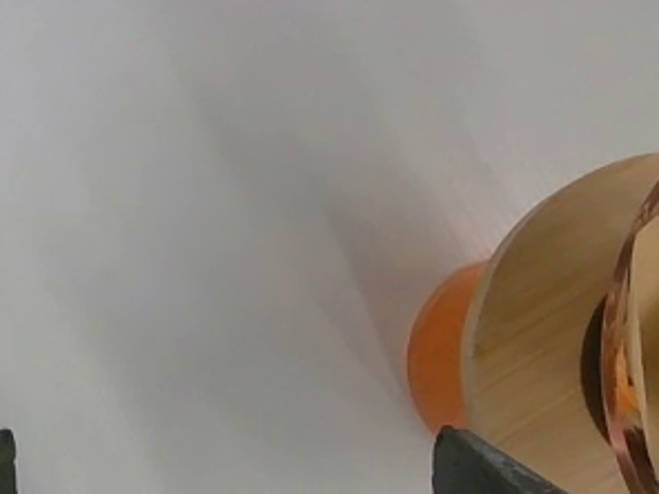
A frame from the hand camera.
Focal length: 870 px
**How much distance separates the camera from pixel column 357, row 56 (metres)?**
~0.39 metres

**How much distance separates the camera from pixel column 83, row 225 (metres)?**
~0.36 metres

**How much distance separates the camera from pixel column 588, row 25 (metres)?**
~0.41 metres

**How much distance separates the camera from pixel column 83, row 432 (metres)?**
~0.35 metres

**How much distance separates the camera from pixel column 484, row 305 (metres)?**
~0.24 metres

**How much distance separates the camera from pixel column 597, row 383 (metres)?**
~0.24 metres

